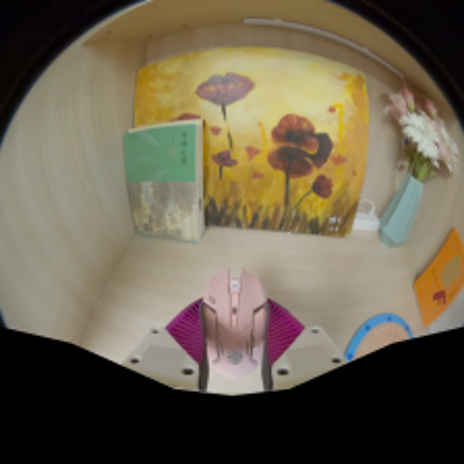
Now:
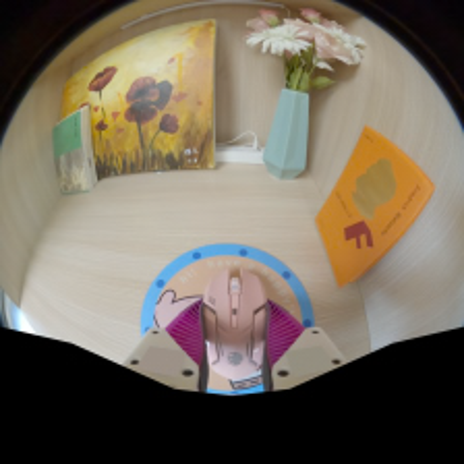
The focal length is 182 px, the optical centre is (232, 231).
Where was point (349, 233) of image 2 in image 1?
[435, 296]
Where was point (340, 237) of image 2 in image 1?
[430, 298]
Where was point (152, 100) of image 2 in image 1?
[309, 152]
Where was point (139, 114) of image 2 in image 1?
[290, 164]
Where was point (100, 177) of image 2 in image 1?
[209, 224]
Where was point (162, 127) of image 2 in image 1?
[315, 188]
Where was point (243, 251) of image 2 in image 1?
[390, 318]
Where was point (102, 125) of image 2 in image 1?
[228, 159]
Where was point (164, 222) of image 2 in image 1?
[335, 300]
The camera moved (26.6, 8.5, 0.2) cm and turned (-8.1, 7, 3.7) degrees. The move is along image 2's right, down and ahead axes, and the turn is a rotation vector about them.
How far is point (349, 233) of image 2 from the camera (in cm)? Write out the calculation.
Match in image 1: (435, 296)
Lens distortion: too large to triangulate
Estimated depth ≈ 20.5 cm
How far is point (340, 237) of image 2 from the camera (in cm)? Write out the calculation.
Match in image 1: (430, 298)
Lens distortion: too large to triangulate
Estimated depth ≈ 22.3 cm
